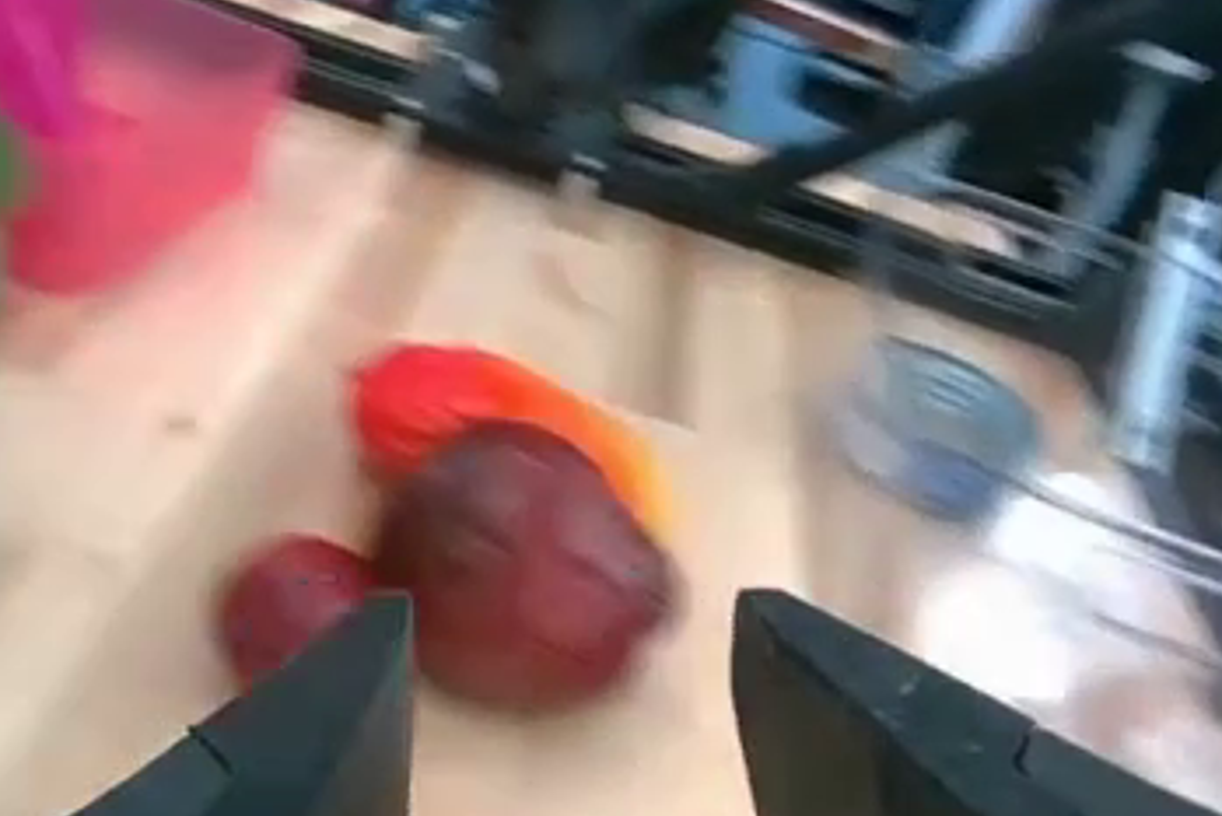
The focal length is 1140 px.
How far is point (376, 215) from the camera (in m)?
0.579
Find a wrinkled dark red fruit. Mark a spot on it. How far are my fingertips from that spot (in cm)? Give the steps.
Where the fingertips would meet: at (588, 639), depth ≈ 11.0 cm
Wrinkled dark red fruit: at (519, 551), depth ≈ 30.7 cm
Ahead = object depth - fingertip depth = 30.7 - 11.0 = 19.7 cm
Right of the fingertips ≈ 0.0 cm
Down from the fingertips ≈ 1.1 cm
Distance = √(ahead² + right² + down²) = √(19.7² + 0.0² + 1.1²) = 19.7 cm
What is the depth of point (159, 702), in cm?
31.1
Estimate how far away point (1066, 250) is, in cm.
66.7
